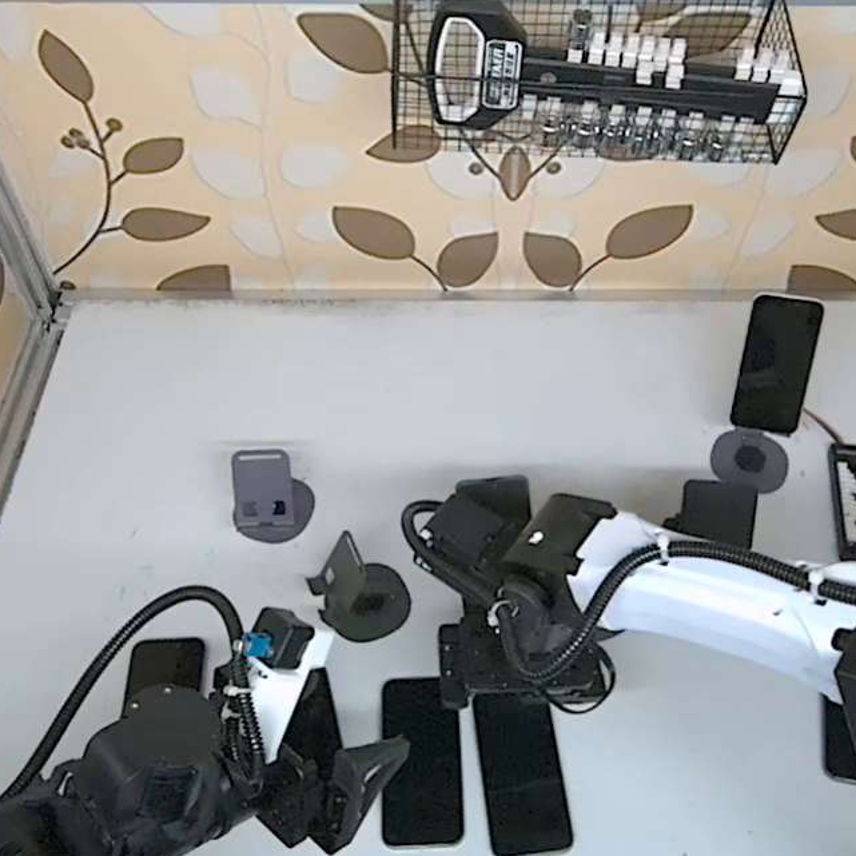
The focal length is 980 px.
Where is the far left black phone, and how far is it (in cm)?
(150, 660), 93.4 cm
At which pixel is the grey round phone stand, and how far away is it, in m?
(269, 504), 0.990 m
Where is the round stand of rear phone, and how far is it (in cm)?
(753, 458), 107.4 cm
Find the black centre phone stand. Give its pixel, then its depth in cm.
(509, 493), 90.8 cm
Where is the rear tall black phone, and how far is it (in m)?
(769, 391), 0.996 m
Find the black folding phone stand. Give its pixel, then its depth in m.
(711, 509), 0.915 m
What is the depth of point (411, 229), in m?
1.195
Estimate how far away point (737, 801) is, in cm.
84.6
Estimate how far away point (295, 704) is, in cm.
63.4
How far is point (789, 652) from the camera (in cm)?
52.3
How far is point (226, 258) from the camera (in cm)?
122.6
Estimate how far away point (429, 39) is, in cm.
84.4
